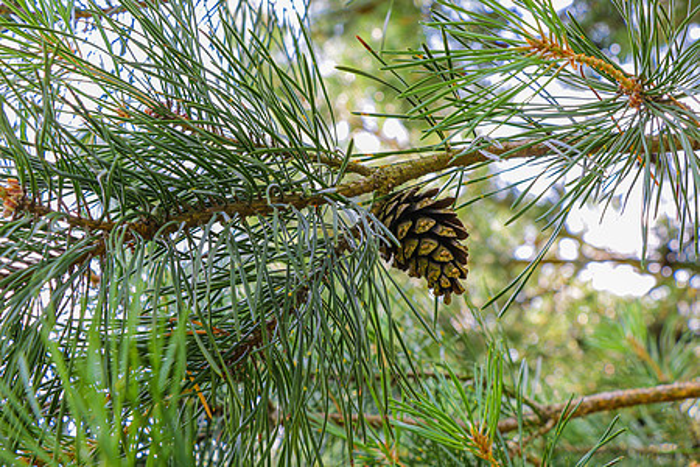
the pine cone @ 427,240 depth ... 337 millimetres.
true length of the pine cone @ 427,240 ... 48 millimetres.
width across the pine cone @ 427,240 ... 34 millimetres.
